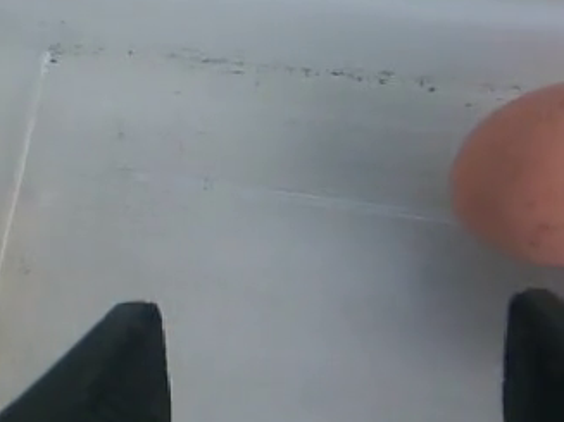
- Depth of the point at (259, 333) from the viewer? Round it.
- 10 inches
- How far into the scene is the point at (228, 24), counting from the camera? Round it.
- 10 inches
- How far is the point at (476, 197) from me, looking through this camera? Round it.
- 8 inches
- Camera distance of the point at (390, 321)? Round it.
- 9 inches
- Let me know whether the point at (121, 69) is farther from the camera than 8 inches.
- Yep
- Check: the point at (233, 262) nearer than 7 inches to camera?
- Nope
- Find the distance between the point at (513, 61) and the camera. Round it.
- 9 inches
